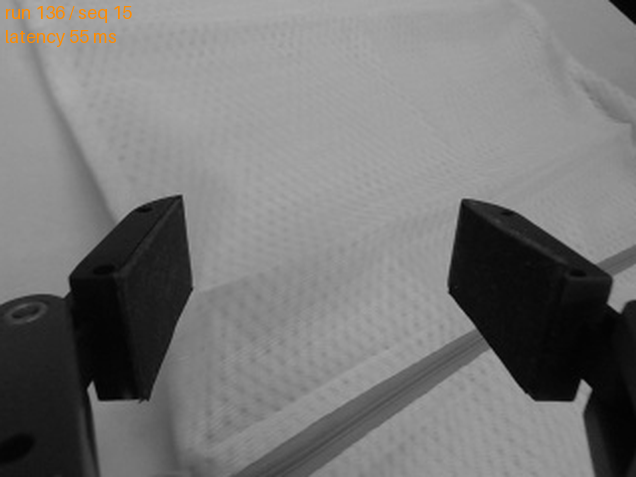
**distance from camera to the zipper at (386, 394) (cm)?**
The distance between the lens and the zipper at (386, 394) is 17.4 cm.

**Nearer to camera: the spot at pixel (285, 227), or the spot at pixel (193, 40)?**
In the comparison between the spot at pixel (285, 227) and the spot at pixel (193, 40), the closer to the camera is the spot at pixel (285, 227).

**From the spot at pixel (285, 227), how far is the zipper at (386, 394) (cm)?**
The distance from the spot at pixel (285, 227) to the zipper at (386, 394) is 8.3 cm.

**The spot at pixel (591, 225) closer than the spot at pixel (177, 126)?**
No.

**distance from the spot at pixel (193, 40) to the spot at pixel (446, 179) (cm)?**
Going straight from the spot at pixel (193, 40) to the spot at pixel (446, 179) covers 16.4 cm.

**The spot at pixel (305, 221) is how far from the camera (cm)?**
Relative to the camera, the spot at pixel (305, 221) sits at a depth of 20.4 cm.

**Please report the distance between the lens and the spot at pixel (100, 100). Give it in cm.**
The spot at pixel (100, 100) is at a depth of 20.0 cm.

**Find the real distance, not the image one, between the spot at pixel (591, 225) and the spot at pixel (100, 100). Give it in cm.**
Measured in 3D, the distance from the spot at pixel (591, 225) to the spot at pixel (100, 100) is 28.6 cm.

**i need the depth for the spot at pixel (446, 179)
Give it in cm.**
Relative to the camera, the spot at pixel (446, 179) sits at a depth of 24.9 cm.

